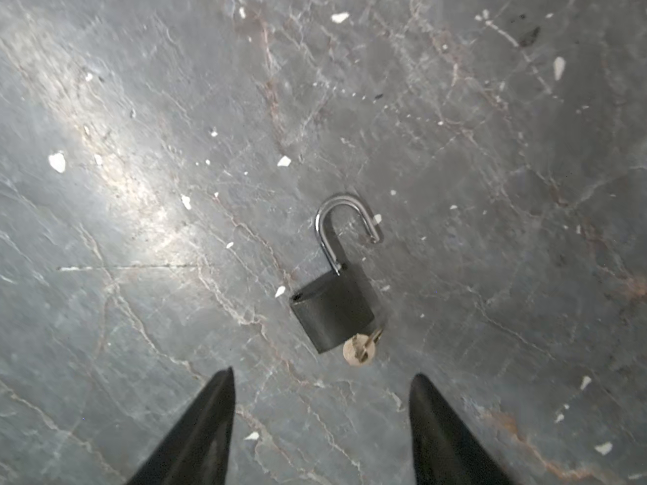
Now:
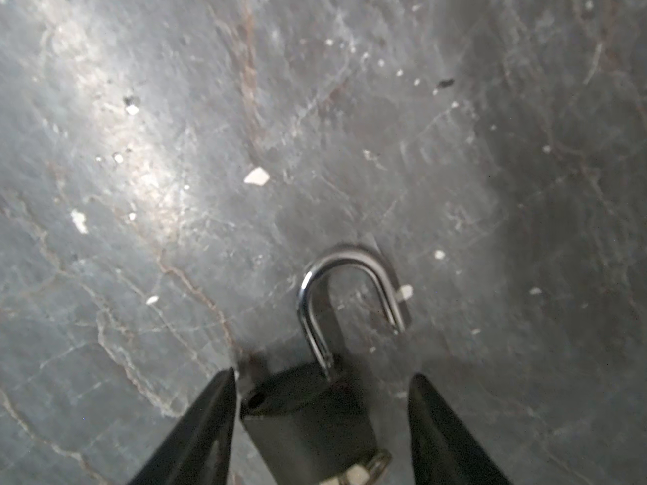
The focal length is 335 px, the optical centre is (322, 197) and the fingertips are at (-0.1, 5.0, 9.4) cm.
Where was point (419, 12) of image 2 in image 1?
[358, 62]
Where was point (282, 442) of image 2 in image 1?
[317, 317]
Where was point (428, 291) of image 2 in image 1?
[390, 216]
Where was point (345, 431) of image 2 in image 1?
[352, 307]
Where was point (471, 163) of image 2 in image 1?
[400, 137]
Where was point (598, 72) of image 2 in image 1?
[458, 79]
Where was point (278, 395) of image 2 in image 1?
[310, 290]
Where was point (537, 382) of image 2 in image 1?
[468, 267]
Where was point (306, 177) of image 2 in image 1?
[311, 158]
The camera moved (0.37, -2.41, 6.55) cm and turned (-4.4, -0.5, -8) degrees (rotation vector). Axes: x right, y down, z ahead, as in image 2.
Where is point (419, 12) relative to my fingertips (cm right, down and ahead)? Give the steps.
Same point in image 1: (358, 62)
Lens distortion: small
With the camera's turn undone = (358, 62) rotated by (4.4, 0.5, 8) degrees = (383, 38)
Shift in x = 383 - 419 = -36 px
Pixels from centre = 383 - 322 = 61 px
Depth = (focal length * move right - pixels from centre * move ahead) / shift = (335 * 0.37 - 61 * 6.55) / (-36) = (123.95 - 399.55) / (-36) = -275.6 / (-36) = 7.7 cm
Right of the camera ~ 2.2 cm
Down from the camera ~ -4.0 cm
Offset = (right, down, depth) - fingertips = (2.2, -4.0, 7.7) - (-0.1, 5.0, 9.4) = (2.3, -9.0, -1.7) cm
If I closed now, would that point be between the fingertips? no
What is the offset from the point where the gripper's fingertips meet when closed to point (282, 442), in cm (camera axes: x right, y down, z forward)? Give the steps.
Same point in image 1: (317, 317)
Lens distortion: small
With the camera's turn undone = (317, 317) rotated by (4.4, 0.5, 8) degrees = (306, 287)
Shift in y = 287 - 442 = -155 px
Pixels from centre = 287 - 197 = 90 px
Depth = (focal length * move down - pixels from centre * move ahead) / shift = (335 * (-2.41) - 90 * 6.55) / (-155) = (-807.35 - 589.5) / (-155) = -1396.85 / (-155) = 9.0 cm
Right of the camera ~ -1.1 cm
Down from the camera ~ 6.2 cm
Offset = (right, down, depth) - fingertips = (-1.1, 6.2, 9.0) - (-0.1, 5.0, 9.4) = (-1.0, 1.2, -0.4) cm
If I closed now, would that point be between the fingertips? yes
